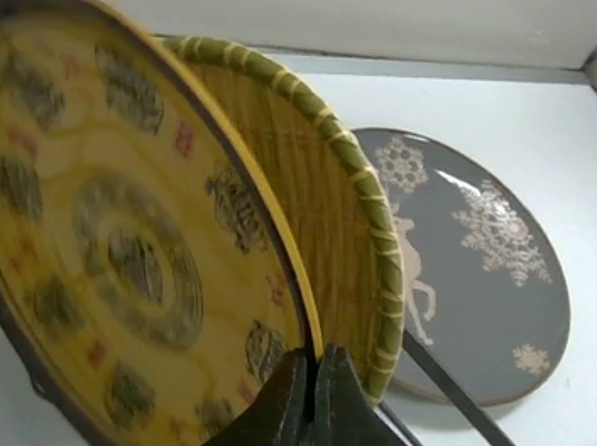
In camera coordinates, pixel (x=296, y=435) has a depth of 99 mm.
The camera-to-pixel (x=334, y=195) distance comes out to 244 mm.
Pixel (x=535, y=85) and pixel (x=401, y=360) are 387 mm apart.
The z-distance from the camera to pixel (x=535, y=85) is 659 mm.
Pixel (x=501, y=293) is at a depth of 454 mm.
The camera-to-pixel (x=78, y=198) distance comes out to 200 mm.
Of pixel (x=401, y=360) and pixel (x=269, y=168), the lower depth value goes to pixel (x=269, y=168).
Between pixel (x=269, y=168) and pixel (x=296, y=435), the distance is 172 mm.
